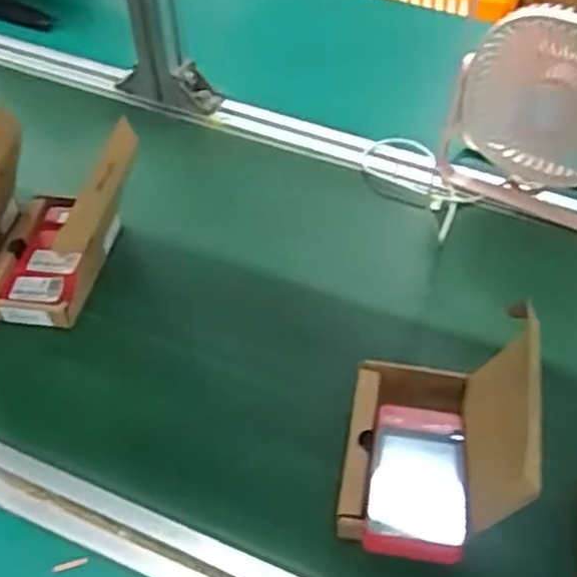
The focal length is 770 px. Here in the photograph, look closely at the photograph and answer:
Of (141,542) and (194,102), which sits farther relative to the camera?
(194,102)

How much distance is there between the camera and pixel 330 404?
1.967 feet

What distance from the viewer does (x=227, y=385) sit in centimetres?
61.8

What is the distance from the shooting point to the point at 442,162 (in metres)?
0.779

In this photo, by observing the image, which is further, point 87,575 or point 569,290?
point 569,290

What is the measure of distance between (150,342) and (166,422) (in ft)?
0.271

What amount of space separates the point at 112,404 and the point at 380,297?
0.242 m

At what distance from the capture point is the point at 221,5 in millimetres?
1047

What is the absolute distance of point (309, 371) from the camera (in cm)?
62.3

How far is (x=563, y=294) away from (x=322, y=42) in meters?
0.491

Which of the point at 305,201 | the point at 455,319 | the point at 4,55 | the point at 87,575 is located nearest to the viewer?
the point at 87,575

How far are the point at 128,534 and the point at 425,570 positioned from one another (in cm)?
20.2

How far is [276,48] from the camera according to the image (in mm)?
1003

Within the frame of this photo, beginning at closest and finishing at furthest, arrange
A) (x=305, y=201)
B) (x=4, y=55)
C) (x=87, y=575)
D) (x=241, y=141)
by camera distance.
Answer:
(x=87, y=575) < (x=305, y=201) < (x=241, y=141) < (x=4, y=55)

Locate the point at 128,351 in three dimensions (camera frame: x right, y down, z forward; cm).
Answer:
(-13.2, 5.2, 64.3)

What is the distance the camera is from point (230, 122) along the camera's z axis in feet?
2.818

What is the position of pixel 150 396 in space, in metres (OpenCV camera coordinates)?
(-0.110, 0.086, 0.614)

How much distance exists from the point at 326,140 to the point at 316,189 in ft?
0.314

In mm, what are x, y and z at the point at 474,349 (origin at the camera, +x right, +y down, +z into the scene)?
(157, 51, 638)

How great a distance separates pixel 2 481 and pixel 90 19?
2.149ft

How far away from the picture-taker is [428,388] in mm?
570

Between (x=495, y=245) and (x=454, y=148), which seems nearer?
(x=495, y=245)

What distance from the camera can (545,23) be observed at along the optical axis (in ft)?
2.150
